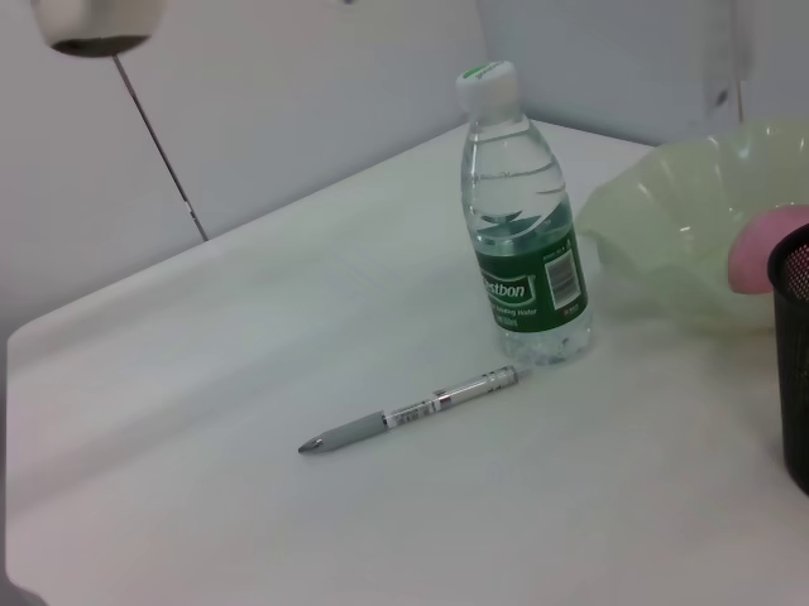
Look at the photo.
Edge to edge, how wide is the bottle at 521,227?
59 millimeters
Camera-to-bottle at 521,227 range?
418 millimeters
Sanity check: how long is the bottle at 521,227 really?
177 millimeters
